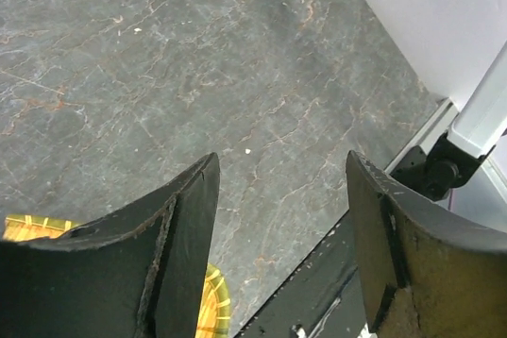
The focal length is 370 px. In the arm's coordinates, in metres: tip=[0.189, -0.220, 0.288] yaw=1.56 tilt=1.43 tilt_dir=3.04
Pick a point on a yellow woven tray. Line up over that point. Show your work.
Yellow woven tray: at (22, 227)
Going straight down, the gripper lands at: (131, 257)
Gap right in the image ≈ -0.093 m
Gap up in the image ≈ 0.010 m
Image right, in the arm's axes = (cos(yaw), sin(yaw)) = (cos(1.56), sin(1.56)) = (0.011, 1.000)
Image up, in the arm's axes = (-sin(yaw), cos(yaw)) = (-1.000, 0.011)
Move = gap right × image right + gap up × image up = -0.093 × (0.011, 1.000) + 0.010 × (-1.000, 0.011) = (-0.011, -0.093) m
Target = tip + move = (0.189, -0.220) + (-0.011, -0.093) = (0.178, -0.313) m
Length of the move = √((-0.011)² + (-0.093)²) = 0.094 m
Lined up already (within 0.02 m)? 0.094 ≥ 0.02, so no
